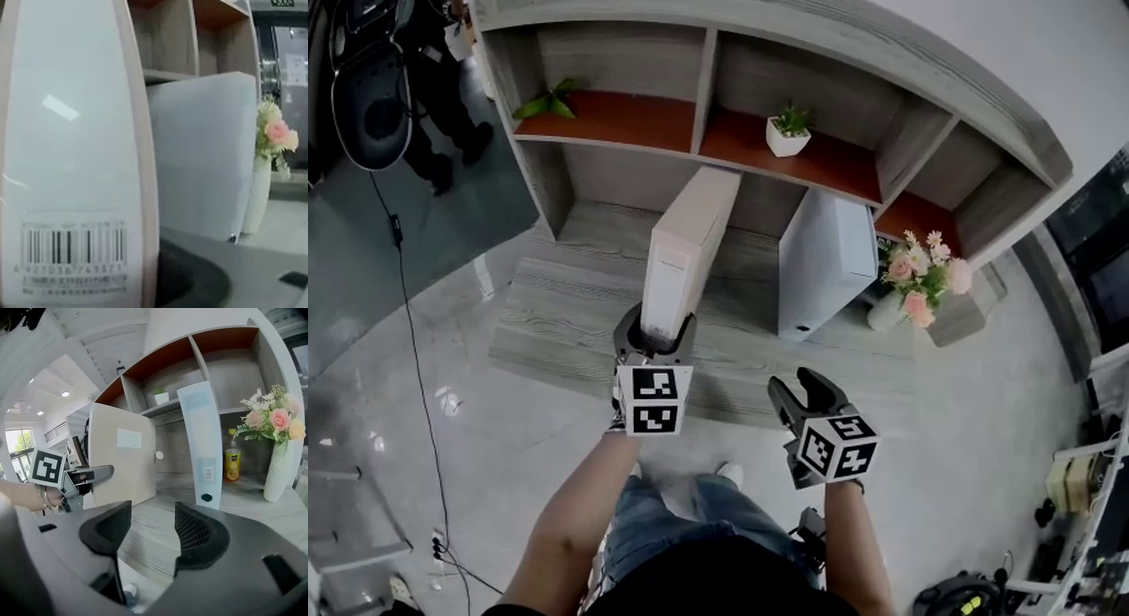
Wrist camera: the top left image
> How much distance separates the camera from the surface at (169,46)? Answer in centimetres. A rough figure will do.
It's about 43 cm away.
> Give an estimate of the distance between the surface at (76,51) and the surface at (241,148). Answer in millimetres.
Just about 255 mm.
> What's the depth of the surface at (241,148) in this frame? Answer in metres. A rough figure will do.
That's 0.28 m.
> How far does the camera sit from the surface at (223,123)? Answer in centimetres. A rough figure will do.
It's about 28 cm away.
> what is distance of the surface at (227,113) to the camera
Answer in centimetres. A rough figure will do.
27 cm.
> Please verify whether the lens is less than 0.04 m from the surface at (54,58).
no
